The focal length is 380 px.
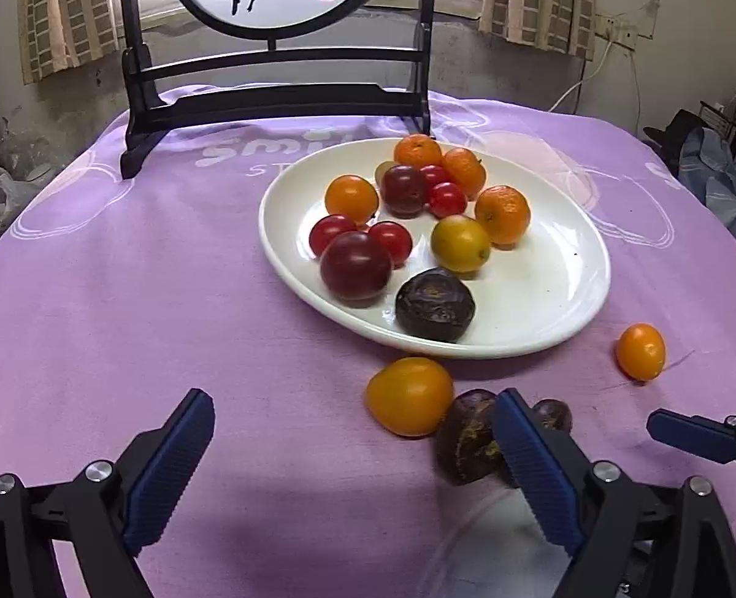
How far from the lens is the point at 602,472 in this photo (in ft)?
0.225

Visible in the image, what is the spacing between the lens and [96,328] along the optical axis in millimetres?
201

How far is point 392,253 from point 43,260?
0.958ft

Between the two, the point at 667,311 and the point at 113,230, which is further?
the point at 113,230

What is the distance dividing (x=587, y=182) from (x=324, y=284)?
1.110 ft

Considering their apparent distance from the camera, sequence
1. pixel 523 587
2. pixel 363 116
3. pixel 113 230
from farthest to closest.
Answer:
pixel 363 116 → pixel 113 230 → pixel 523 587

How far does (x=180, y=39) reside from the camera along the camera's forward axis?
75.9 cm

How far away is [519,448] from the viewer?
0.306 ft

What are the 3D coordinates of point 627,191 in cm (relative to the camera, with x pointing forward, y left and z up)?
(36.1, -31.2, 12.6)

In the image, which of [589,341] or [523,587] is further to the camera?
[589,341]

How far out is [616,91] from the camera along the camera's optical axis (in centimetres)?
90.0

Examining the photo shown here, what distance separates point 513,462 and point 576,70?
1221 millimetres

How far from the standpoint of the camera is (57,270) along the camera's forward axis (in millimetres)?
228

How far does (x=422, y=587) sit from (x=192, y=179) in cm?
36.8

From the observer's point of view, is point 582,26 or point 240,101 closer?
point 240,101

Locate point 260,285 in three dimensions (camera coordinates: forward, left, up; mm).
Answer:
(239, 70, 9)

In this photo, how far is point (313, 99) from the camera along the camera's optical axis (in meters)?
0.393

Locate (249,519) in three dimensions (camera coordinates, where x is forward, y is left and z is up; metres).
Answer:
(0.141, 0.051, -0.098)

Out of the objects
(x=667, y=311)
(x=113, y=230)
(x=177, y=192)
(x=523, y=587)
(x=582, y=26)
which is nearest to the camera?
(x=523, y=587)

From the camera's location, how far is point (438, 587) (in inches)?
4.90

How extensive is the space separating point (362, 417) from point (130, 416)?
4.91 inches

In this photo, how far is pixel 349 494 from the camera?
154mm

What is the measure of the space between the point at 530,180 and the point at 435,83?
81.1 cm
